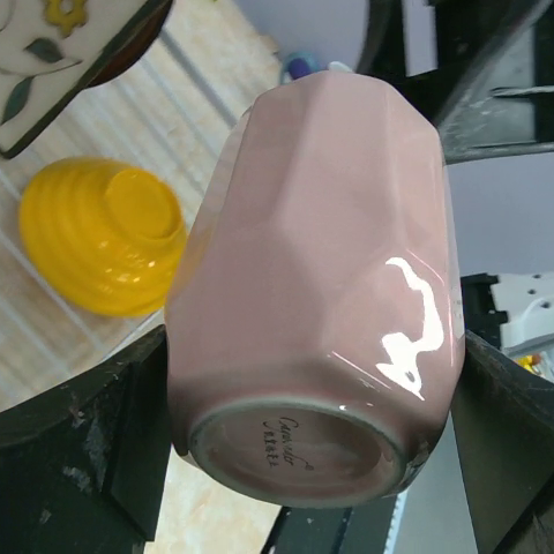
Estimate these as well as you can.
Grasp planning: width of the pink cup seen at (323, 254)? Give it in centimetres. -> 6.5
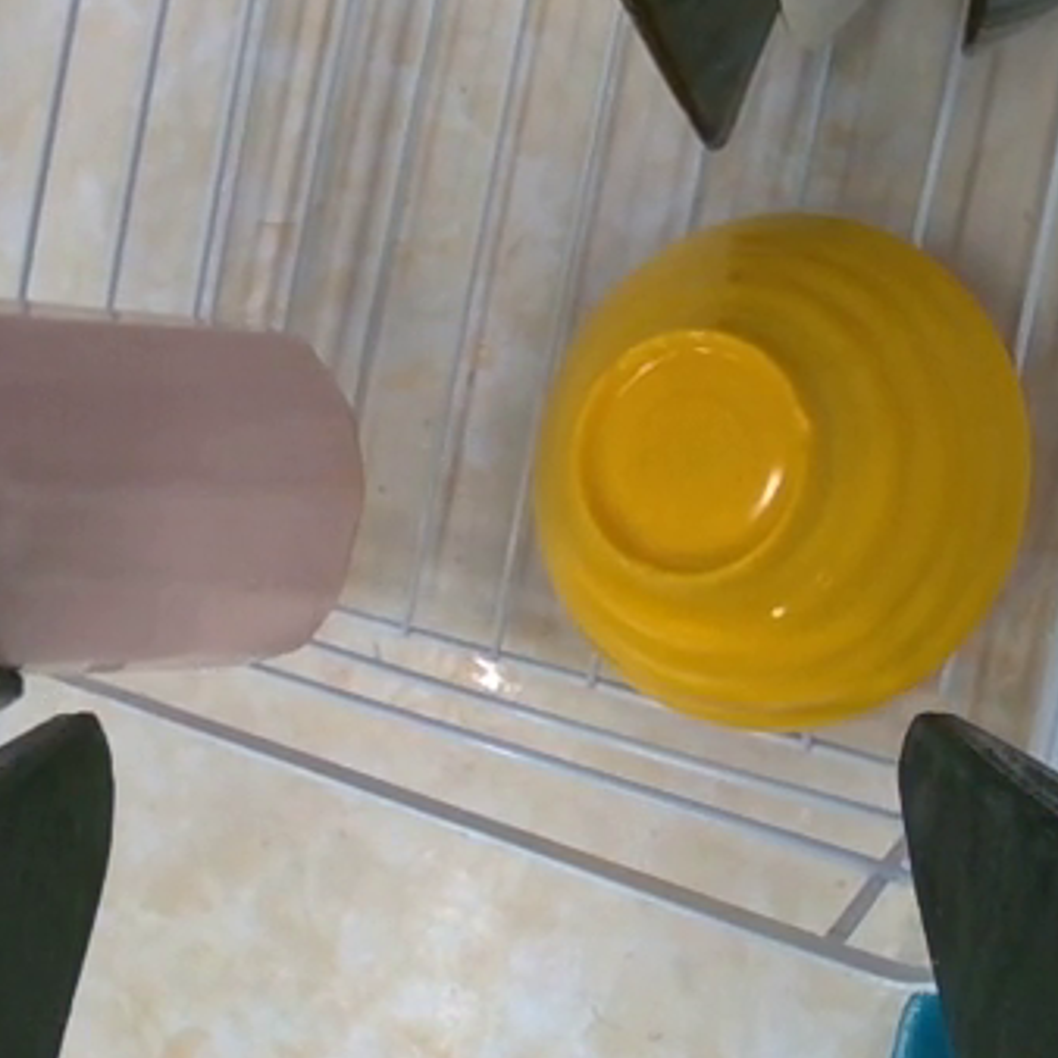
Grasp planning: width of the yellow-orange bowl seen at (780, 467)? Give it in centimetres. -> 11.7
